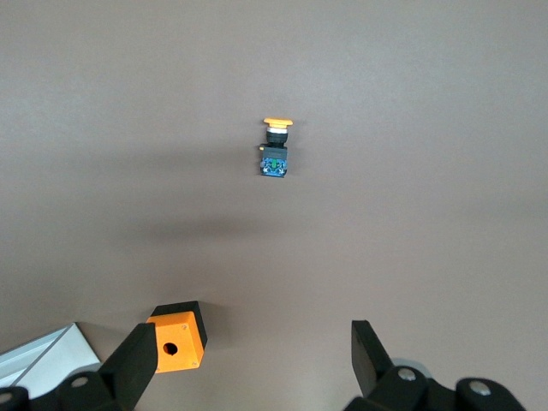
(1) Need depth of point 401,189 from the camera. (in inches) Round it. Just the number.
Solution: 19
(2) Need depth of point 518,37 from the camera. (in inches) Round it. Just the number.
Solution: 17
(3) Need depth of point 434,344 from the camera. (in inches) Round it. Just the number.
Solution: 22
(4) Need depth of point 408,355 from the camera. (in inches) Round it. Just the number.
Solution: 22
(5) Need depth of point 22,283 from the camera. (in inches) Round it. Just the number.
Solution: 21
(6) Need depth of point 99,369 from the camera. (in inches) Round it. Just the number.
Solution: 5
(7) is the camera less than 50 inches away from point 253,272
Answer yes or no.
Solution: yes
